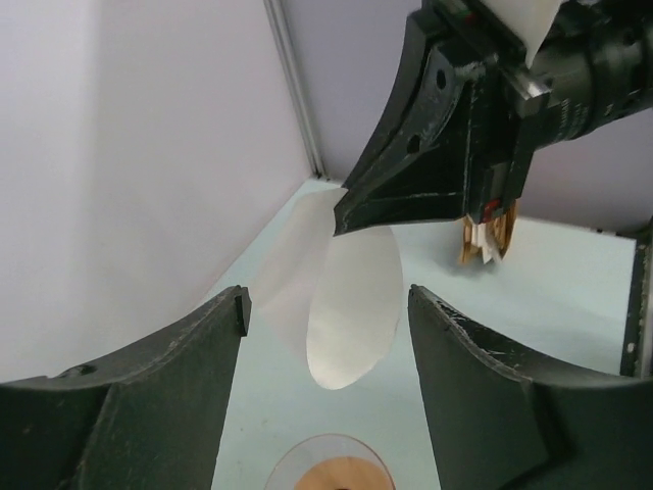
- How much distance separates the camera from the spot at (x=458, y=403)?
Options: 55.6 cm | 17.2 cm | 31.0 cm | 9.6 cm
- 9.6 cm
- Work out how far the spot at (x=581, y=119) is from the camera's viewpoint.
Options: 18.4 cm | 28.8 cm
- 18.4 cm
- Between the spot at (x=458, y=403) and the spot at (x=345, y=57), what's the distance?
Options: 55.2 cm | 83.8 cm
- 83.8 cm
